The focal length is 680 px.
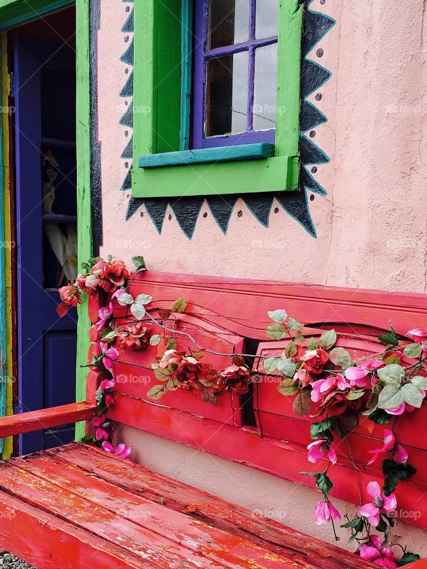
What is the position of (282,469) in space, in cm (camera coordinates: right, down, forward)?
(24, 64, 228)

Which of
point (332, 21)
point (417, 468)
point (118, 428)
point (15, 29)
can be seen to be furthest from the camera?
point (15, 29)

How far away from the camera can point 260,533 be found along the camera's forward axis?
2.20 m

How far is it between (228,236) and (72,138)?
7.27 feet

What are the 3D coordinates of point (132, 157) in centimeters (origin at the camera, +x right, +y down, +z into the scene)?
(-35, -55, 307)

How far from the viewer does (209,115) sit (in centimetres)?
299

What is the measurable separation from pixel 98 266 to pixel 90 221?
0.39m

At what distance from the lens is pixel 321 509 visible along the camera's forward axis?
6.78 feet

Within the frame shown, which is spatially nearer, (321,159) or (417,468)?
(417,468)

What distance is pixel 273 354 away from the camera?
2291mm

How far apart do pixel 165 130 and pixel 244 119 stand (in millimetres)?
385

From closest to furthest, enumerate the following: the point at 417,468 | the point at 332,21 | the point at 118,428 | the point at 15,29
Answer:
1. the point at 417,468
2. the point at 332,21
3. the point at 118,428
4. the point at 15,29

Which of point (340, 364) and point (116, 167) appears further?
point (116, 167)

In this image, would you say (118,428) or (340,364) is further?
(118,428)

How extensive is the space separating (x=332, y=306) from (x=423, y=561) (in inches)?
34.6

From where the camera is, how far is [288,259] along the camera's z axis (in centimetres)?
243

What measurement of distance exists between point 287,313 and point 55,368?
7.85 feet

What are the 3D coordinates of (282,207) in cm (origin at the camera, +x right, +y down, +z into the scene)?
(25, -27, 245)

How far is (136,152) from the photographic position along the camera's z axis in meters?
3.02

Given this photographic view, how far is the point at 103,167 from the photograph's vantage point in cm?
327

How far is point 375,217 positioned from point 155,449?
1.48 m

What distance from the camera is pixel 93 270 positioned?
3.07m

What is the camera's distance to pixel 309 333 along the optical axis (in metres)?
2.21
